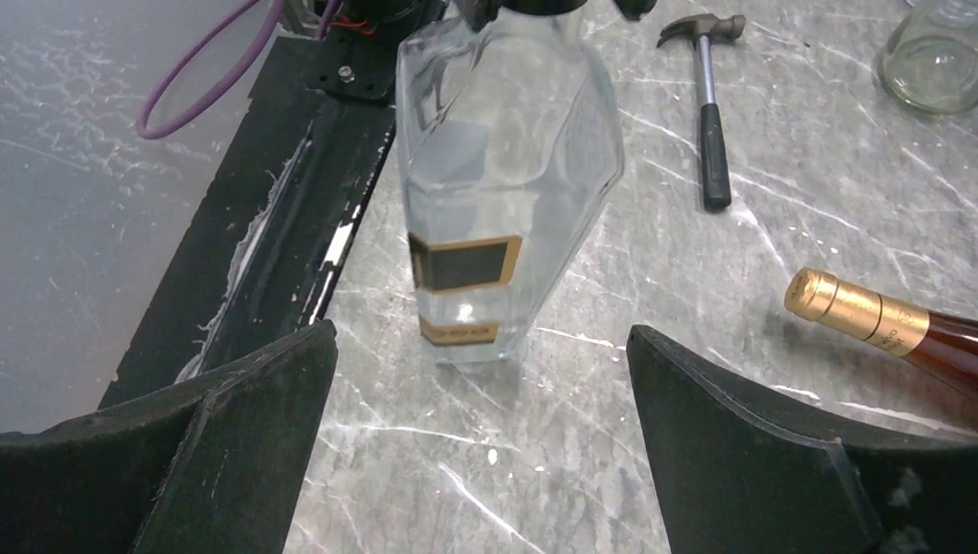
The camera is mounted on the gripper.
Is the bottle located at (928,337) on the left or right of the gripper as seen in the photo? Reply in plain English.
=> Should be right.
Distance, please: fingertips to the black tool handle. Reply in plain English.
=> The black tool handle is 28.8 centimetres away.
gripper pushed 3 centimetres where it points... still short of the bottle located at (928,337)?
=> Yes.
